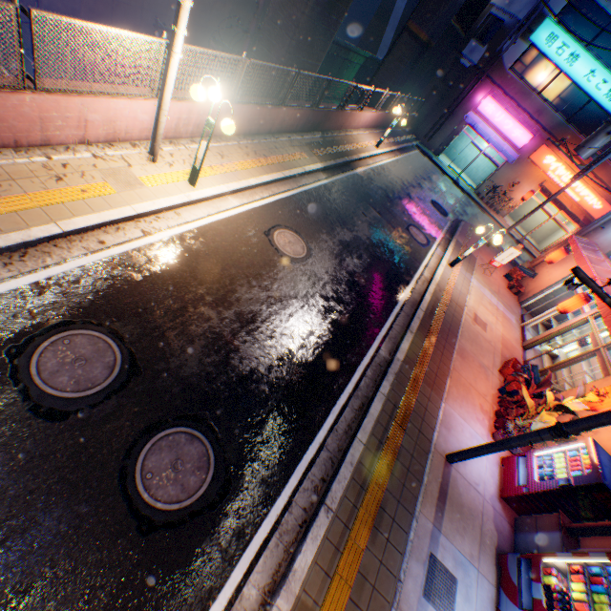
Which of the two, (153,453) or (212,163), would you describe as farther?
(212,163)

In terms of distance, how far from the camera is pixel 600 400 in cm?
690

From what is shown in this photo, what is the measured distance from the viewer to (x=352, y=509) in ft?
16.7

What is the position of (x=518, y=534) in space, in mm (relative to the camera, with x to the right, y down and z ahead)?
(4545, 4871, 6508)

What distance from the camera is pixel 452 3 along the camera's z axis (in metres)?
18.6

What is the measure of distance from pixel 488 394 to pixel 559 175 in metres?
22.6

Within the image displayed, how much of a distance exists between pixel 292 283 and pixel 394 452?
4.45 metres

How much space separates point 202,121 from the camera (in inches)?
332

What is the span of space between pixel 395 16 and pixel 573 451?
194ft

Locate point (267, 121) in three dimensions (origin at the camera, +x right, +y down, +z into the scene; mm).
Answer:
(-1319, -6429, 10688)

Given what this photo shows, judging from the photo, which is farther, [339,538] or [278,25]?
[278,25]

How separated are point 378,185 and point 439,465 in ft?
41.8

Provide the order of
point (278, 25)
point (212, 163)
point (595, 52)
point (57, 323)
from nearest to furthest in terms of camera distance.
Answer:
point (57, 323) < point (212, 163) < point (278, 25) < point (595, 52)

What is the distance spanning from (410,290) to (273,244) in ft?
17.5

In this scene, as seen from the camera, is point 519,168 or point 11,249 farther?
point 519,168

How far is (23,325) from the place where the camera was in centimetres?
432

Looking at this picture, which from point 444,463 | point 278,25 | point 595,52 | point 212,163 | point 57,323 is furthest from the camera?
point 595,52

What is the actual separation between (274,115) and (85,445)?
10967mm

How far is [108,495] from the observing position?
12.4ft

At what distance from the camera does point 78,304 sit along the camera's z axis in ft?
15.9

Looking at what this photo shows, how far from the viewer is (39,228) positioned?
16.4 ft

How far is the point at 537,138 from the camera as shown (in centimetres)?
2253

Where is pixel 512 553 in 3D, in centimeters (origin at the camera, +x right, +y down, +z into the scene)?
(397, 475, 586)
